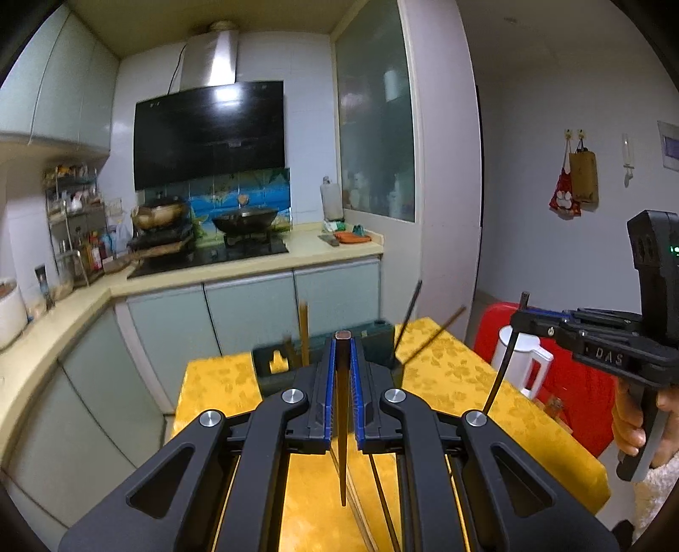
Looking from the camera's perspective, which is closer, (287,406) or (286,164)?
(287,406)

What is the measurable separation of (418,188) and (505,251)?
5.157 feet

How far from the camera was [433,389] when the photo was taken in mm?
455

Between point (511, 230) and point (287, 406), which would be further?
point (511, 230)

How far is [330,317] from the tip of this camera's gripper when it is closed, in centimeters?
101.8

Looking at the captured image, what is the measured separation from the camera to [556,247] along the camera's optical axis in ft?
4.600

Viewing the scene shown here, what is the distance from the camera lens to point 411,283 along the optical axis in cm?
94.4

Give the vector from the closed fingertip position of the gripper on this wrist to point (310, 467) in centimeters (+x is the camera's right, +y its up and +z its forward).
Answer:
(-4.2, -23.9, 18.4)

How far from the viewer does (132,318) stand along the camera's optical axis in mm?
828

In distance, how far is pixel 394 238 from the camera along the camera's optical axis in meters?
1.014

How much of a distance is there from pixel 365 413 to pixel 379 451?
0.51 inches

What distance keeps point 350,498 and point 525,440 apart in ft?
0.978

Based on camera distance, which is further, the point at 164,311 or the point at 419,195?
the point at 164,311

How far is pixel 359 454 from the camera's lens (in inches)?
13.13

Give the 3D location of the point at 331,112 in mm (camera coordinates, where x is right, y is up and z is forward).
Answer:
(-43, 1026, 1345)

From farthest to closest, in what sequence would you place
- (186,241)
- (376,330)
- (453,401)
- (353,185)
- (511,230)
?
(511,230) → (353,185) → (186,241) → (453,401) → (376,330)

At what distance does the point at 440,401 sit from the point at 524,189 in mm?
1928

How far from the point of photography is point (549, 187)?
4.393 ft

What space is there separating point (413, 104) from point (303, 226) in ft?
3.214

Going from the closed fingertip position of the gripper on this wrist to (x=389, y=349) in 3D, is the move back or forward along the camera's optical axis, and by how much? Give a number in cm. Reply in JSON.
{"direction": "forward", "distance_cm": 26.3}

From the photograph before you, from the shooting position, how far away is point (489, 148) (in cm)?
173.8

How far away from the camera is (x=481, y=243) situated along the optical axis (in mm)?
2096

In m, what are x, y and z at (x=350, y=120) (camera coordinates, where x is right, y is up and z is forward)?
(0.064, 0.863, 1.207)

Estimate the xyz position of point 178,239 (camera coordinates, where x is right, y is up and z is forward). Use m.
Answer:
(-0.670, 0.178, 0.942)

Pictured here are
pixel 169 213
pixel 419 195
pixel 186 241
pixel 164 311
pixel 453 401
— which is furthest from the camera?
pixel 186 241

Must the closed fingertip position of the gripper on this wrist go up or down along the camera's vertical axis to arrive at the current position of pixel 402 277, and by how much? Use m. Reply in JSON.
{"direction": "up", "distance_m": 0.051}

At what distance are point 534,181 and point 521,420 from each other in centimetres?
187.8
